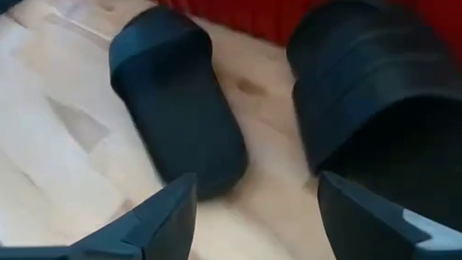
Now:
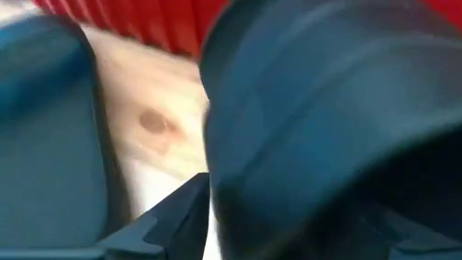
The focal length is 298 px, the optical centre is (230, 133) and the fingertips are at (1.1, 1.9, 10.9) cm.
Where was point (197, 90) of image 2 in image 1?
[274, 65]
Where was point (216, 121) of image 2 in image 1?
[303, 91]
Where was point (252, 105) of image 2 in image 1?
[324, 84]
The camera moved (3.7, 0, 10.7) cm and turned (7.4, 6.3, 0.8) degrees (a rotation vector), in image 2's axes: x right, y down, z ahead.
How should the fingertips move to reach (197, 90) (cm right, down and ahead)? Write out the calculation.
Match in image 1: (274, 65)
Lens distortion: small
Without the rotation = (274, 65) rotated by (-7.4, -6.3, -0.8) degrees = (240, 105)
Shift in x = 240 − 197 = 43 px
Pixels from centre = 240 − 230 = 10 px
Depth = (focal length × move right − pixels from centre × move ahead) ÷ shift = (298 × 3.7 − 10 × 10.7) ÷ 43 = (1102.6 − 107) ÷ 43 = 995.6 ÷ 43 = 23.2 cm
Right of the camera = (x − centre x) × depth ÷ focal length = (197 − 230) × 23.2 ÷ 298 = -2.6 cm
Down from the camera = (y − centre y) × depth ÷ focal length = (90 − 133) × 23.2 ÷ 298 = -3.3 cm
From the fingertips = (right, down, depth) − fingertips = (-2.6, -3.3, 23.2) − (1.1, 1.9, 10.9) = (-3.7, -5.2, 12.3) cm
Between the fingers? no
